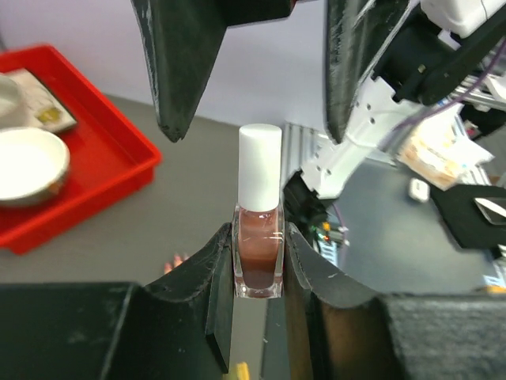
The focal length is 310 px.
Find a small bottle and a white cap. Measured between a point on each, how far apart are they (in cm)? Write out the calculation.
Small bottle: pixel (258, 218), depth ≈ 11.8 cm
White cap: pixel (258, 138), depth ≈ 10.5 cm
Gap in the image plane ≈ 2.8 cm
Depth gap = 11.8 − 10.5 = 1.3 cm
Distance = √(gap in the image plane² + depth gap²) = √(2.8² + 1.3²) = 3.1 cm
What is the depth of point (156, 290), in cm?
7.1
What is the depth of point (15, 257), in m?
0.493
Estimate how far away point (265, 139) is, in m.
0.106
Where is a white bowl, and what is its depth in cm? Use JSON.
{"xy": [34, 154], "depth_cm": 55.7}
